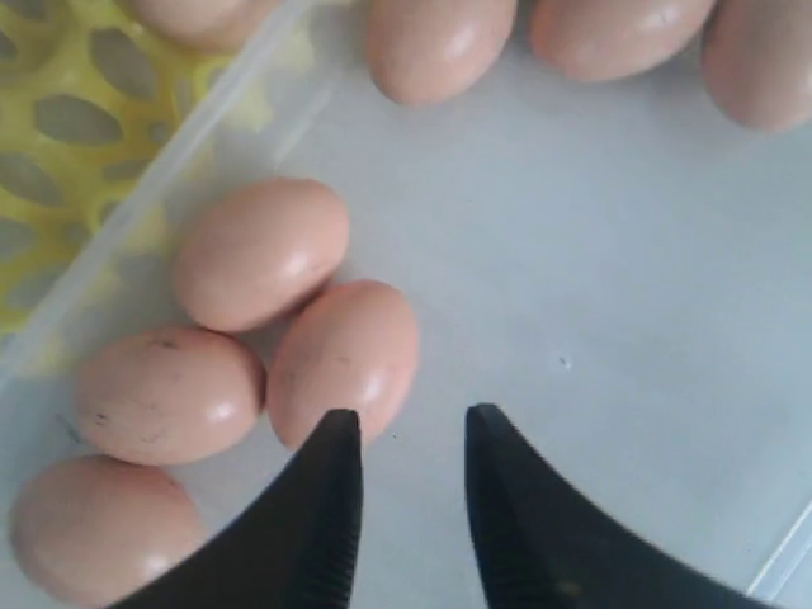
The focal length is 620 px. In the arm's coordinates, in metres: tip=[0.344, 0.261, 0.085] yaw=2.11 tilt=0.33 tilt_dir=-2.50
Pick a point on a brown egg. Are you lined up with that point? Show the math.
Brown egg: at (343, 363)
Spot straight below the gripper: (412, 387)
Offset right in the image: about -0.020 m
Offset up in the image: about 0.008 m
Image right, in the arm's axes = (cos(yaw), sin(yaw)) = (cos(2.11), sin(2.11)) = (-0.513, 0.858)
Image up, in the arm's axes = (-sin(yaw), cos(yaw)) = (-0.858, -0.513)
Move = offset right * image right + offset up * image up = -0.020 * (-0.513, 0.858) + 0.008 * (-0.858, -0.513) = (0.003, -0.021) m
Goal = tip + move = (0.344, 0.261) + (0.003, -0.021) = (0.347, 0.240) m
Length of the move = sqrt(0.003^2 + (-0.021)^2) = 0.021 m
Lined up (within 0.02 m)? 0.021 >= 0.02, so no
